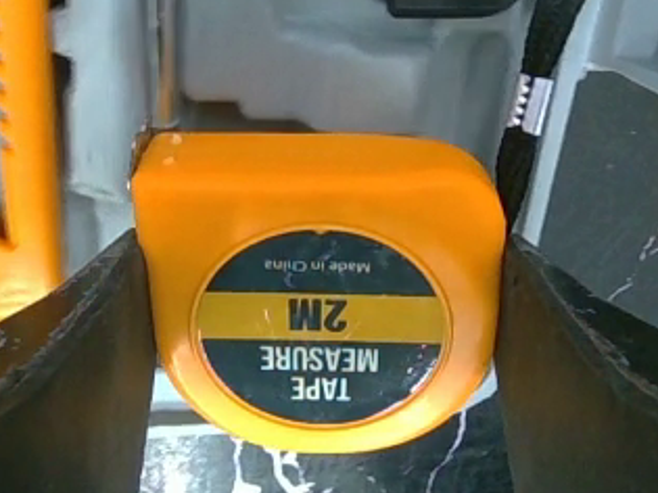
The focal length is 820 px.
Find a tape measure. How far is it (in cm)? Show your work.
Pixel: (324, 264)
Edges: (151, 293), (498, 293)
Size in pixels = 498 - 151 = 347 px
Physical size ~ 5.6 cm
Depth = focal length * physical size / size in pixels = 820 * 5.6 / 347 = 13.2 cm
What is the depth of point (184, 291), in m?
0.131
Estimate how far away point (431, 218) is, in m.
0.128
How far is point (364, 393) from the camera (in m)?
0.139
